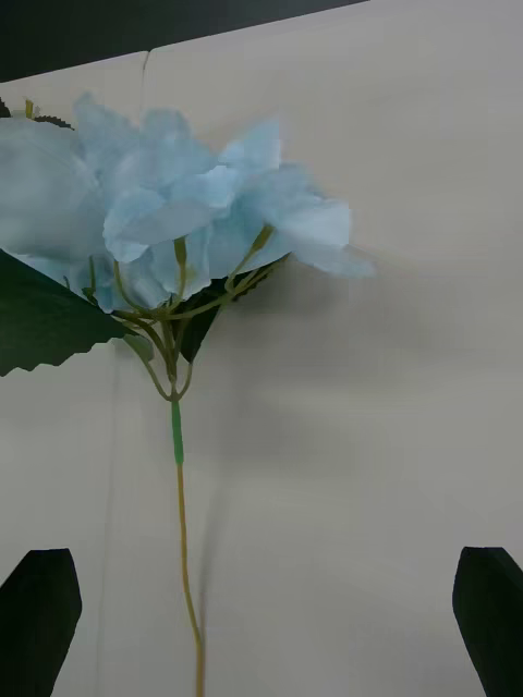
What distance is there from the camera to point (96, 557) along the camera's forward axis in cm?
25.4

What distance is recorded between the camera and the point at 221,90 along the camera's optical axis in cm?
24.1

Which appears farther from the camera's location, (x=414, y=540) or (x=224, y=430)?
(x=224, y=430)

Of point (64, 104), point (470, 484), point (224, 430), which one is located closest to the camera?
point (470, 484)

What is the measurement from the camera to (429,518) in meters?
0.193

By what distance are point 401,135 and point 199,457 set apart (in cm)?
19.4

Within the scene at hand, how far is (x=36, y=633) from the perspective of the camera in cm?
8.4

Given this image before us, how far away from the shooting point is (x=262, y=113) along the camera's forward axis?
232mm

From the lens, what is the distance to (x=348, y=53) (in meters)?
0.217

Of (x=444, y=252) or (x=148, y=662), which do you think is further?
(x=148, y=662)

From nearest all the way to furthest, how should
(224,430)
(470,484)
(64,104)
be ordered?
(470,484)
(224,430)
(64,104)

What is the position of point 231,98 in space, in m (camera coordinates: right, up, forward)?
(-0.014, 0.141, 0.239)

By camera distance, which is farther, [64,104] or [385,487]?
[64,104]

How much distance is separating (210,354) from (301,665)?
16.3 centimetres

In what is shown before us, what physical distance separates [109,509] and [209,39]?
28.1 cm

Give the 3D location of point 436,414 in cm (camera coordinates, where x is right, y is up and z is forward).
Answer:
(8.2, -2.9, 19.4)

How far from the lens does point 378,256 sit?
0.678 feet

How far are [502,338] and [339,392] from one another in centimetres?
7.6

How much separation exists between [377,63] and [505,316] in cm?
14.0

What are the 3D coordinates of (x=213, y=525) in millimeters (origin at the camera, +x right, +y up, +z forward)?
(-23, -94, 229)

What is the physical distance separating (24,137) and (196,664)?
0.851 feet

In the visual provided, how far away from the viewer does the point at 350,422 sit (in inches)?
8.16

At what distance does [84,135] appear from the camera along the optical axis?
0.148 meters
